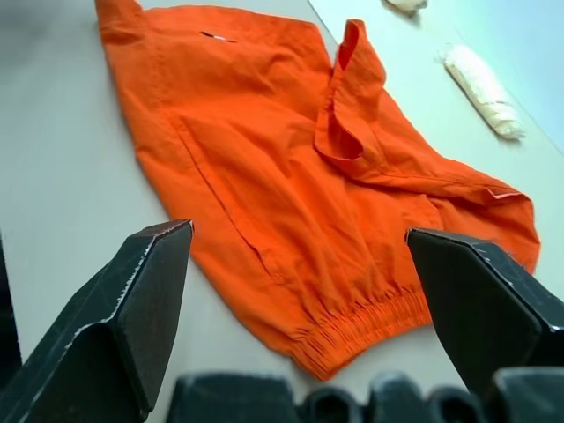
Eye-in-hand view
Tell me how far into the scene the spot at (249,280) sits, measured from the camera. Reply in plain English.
The distance from the camera to the spot at (249,280) is 0.209m.
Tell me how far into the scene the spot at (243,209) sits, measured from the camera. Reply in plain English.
The distance from the camera to the spot at (243,209) is 0.234m.
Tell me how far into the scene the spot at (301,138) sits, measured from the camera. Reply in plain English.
The distance from the camera to the spot at (301,138) is 0.294m.
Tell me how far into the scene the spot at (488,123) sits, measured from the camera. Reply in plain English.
The distance from the camera to the spot at (488,123) is 0.474m.
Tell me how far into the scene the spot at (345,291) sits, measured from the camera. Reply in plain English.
The distance from the camera to the spot at (345,291) is 0.222m.
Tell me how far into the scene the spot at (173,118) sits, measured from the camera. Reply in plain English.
The distance from the camera to the spot at (173,118) is 0.248m.
